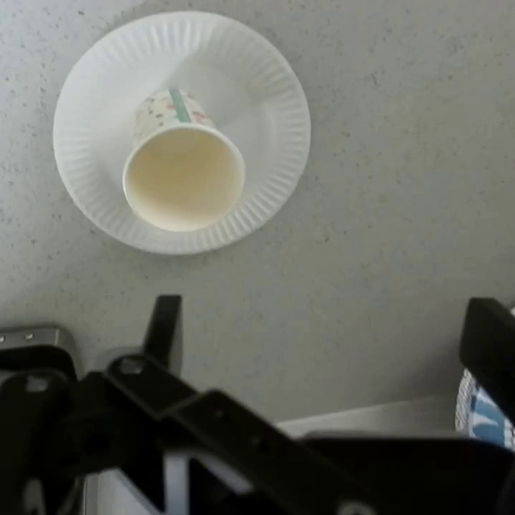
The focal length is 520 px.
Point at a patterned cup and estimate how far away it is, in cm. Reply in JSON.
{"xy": [184, 172], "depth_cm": 43.4}
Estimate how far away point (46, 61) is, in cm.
41.6
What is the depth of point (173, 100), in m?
0.410
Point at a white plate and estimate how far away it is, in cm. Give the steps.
Pixel: (197, 52)
Edge pixels: (62, 180), (300, 85)
Size in the image = sqrt((300 - 62)^2 + (180 - 85)^2) = 256 px
True size ≈ 22.1 cm
Depth = focal length * true size / size in the image = 520 * 22.1 / 256 = 44.9 cm
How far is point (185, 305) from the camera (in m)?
0.595
